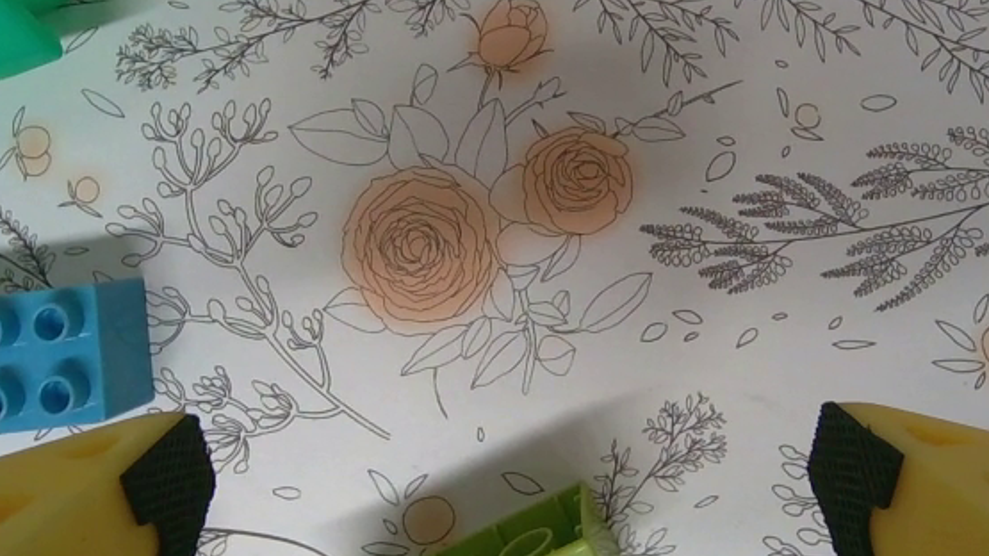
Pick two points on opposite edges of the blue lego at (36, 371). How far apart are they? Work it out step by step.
Real size ≈ 3.1 cm
Endpoints: (27, 292), (43, 426)
Size in pixels = √((43 - 27)² + (426 - 292)²) = 135 px
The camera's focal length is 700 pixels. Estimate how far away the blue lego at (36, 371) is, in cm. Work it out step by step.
Depth = focal length × real size / size in pixels = 700 × 3.1 / 135 = 16.1 cm
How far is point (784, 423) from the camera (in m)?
0.16
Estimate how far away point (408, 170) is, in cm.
17.2
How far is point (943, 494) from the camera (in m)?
0.07
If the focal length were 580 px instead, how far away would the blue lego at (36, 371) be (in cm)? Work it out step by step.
Depth = focal length × real size / size in pixels = 580 × 3.1 / 135 = 13.3 cm
